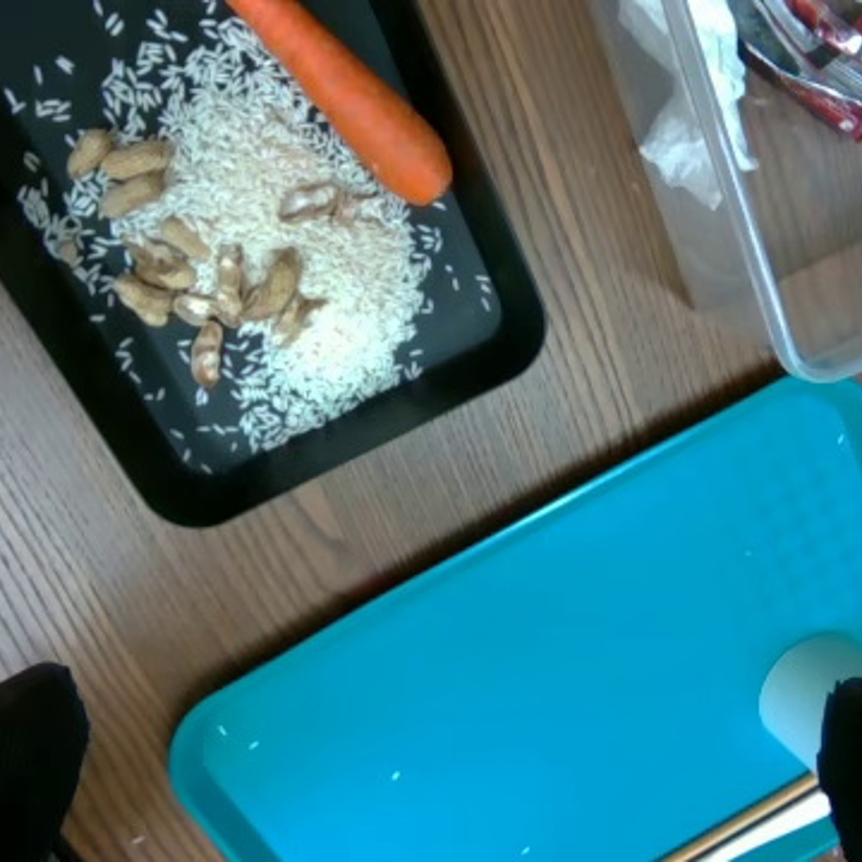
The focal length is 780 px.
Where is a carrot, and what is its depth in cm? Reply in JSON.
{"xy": [391, 135], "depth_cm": 31.0}
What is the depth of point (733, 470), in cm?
40.8
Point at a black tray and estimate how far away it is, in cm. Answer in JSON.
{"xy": [199, 475], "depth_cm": 35.9}
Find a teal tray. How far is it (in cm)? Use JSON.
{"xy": [508, 719], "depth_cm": 42.9}
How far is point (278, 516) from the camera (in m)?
0.374
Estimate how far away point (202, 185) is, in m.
0.321
